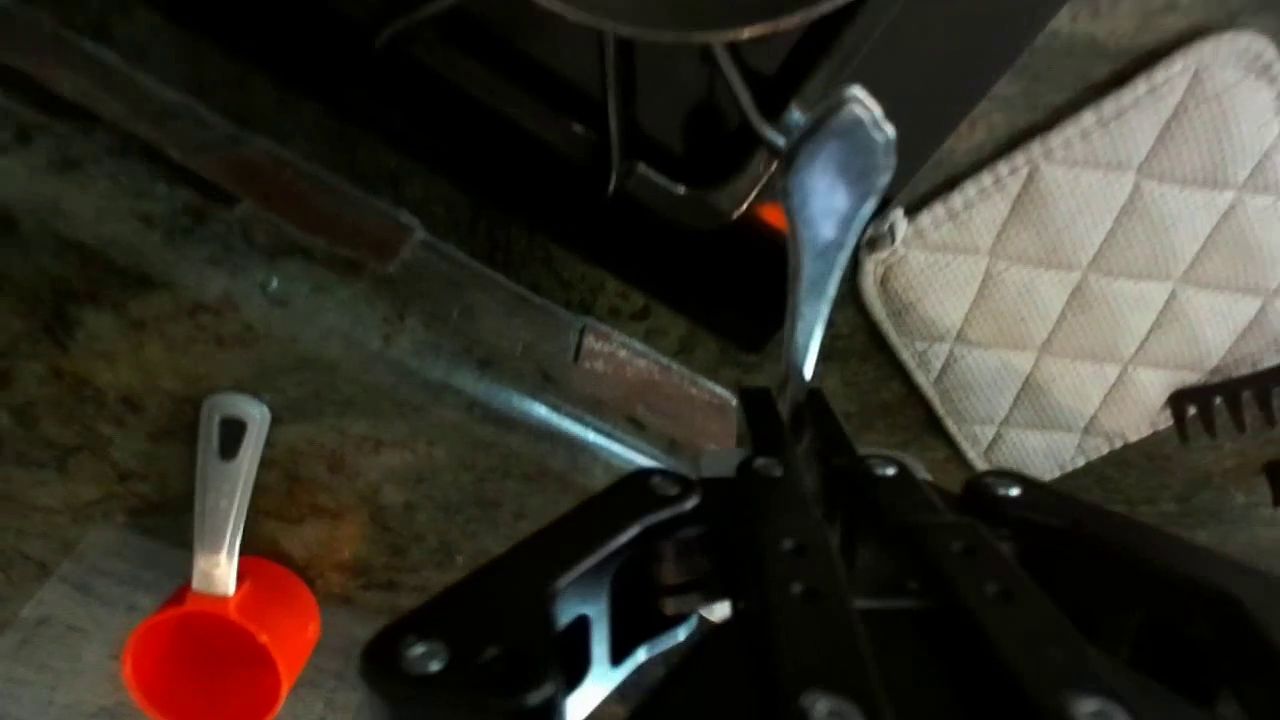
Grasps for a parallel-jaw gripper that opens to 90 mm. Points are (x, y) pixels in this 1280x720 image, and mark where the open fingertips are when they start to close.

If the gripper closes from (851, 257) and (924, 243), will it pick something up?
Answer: No

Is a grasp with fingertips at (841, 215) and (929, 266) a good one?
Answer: Yes

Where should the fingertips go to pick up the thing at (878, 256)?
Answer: [[859, 214], [920, 257]]

